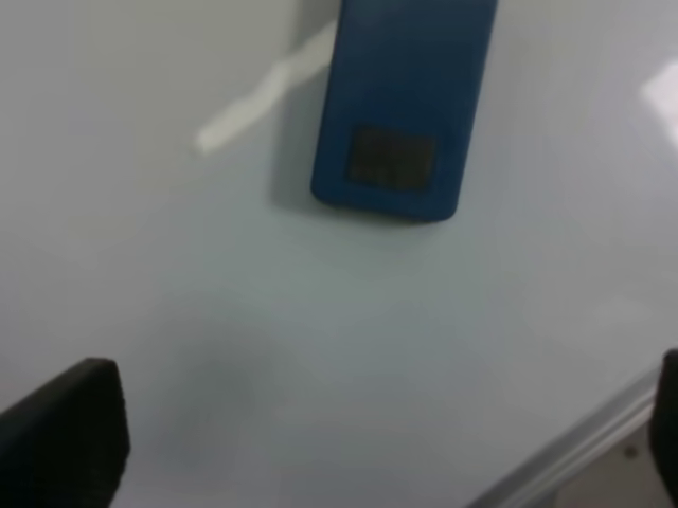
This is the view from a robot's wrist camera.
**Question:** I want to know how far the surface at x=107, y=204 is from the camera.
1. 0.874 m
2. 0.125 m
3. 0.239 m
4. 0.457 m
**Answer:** 3

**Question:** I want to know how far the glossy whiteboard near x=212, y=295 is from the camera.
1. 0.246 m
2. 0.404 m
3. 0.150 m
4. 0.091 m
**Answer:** 1

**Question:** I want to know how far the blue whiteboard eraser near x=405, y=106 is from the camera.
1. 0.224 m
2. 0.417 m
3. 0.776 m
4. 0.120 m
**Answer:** 1

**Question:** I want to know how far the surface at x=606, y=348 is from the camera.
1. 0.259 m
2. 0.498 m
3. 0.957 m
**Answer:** 1

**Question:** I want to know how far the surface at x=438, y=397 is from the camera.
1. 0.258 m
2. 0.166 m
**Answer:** 1

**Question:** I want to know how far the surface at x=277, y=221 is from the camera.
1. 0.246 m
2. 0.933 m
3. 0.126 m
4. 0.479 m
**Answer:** 1

